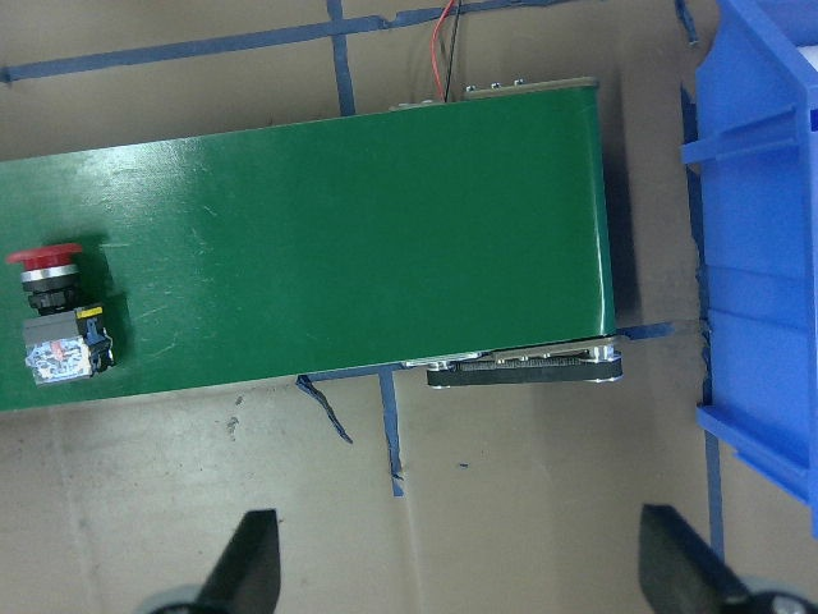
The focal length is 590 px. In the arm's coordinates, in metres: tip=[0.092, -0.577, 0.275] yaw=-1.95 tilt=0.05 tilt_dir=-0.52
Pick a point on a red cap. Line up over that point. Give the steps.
Red cap: at (49, 256)
Where the gripper would land: (428, 371)
Error right in the image ≈ -0.223 m
Error up in the image ≈ 0.080 m
Image right, in the arm's axes = (cos(yaw), sin(yaw)) = (cos(-1.95), sin(-1.95)) = (-0.370, -0.929)
Image up, in the arm's axes = (-sin(yaw), cos(yaw)) = (0.929, -0.370)
Move = error right × image right + error up × image up = -0.223 × (-0.370, -0.929) + 0.080 × (0.929, -0.370) = (0.157, 0.178) m
Goal = tip + move = (0.092, -0.577) + (0.157, 0.178) = (0.249, -0.399) m
Distance to move = √(0.157² + 0.178²) = 0.237 m
Lined up to begin with (within 0.02 m)? 0.237 ≥ 0.02, so no
